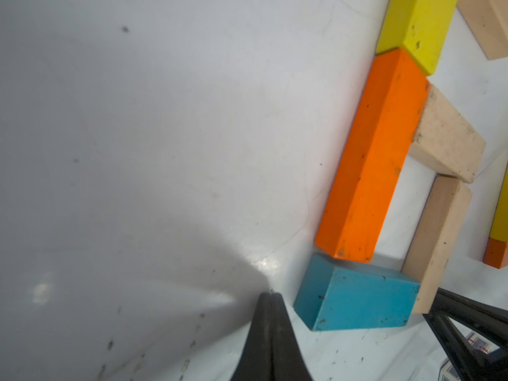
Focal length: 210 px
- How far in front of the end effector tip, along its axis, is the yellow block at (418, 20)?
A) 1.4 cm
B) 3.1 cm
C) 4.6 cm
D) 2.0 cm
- C
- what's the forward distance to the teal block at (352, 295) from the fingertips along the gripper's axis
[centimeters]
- 0.7 cm
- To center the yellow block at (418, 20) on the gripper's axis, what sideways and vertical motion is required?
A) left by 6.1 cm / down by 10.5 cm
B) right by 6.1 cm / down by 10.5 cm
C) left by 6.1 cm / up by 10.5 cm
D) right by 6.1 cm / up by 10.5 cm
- D
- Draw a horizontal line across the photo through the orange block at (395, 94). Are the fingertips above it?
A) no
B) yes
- A
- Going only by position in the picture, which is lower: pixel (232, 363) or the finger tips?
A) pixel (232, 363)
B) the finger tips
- A
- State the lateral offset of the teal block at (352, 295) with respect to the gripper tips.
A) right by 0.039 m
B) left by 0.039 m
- A
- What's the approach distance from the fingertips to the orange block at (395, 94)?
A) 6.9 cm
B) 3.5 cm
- B
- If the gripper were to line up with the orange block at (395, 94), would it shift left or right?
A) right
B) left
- A
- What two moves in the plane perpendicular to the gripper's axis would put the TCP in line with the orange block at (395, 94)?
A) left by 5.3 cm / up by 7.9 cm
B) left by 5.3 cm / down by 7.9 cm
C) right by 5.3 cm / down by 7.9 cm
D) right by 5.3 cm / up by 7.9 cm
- D
